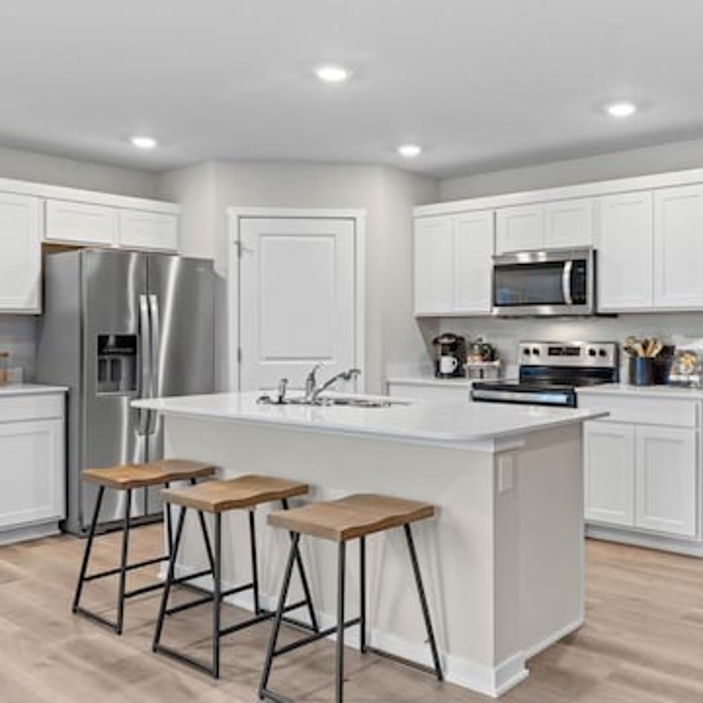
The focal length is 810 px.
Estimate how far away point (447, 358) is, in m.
5.977
